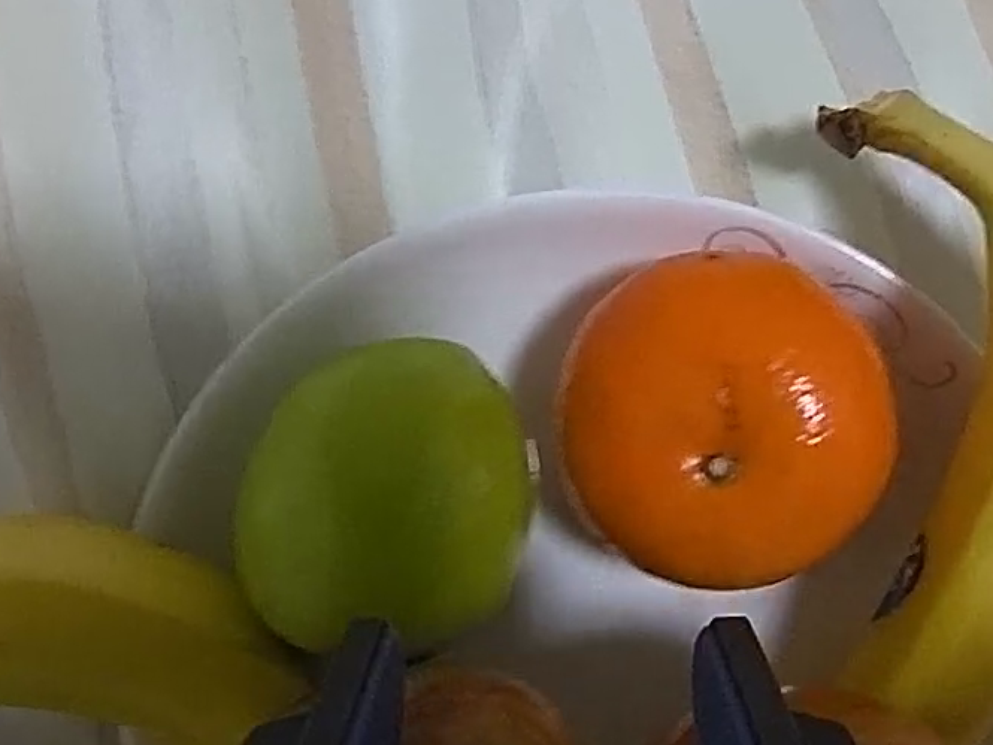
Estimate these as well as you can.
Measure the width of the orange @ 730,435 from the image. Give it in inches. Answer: Something like 2.3 inches.
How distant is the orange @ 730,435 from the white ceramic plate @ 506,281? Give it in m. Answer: Roughly 0.053 meters in a straight line.
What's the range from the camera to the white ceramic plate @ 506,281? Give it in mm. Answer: Close to 169 millimeters.
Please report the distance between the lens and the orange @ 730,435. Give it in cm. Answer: The depth is 14.1 centimeters.
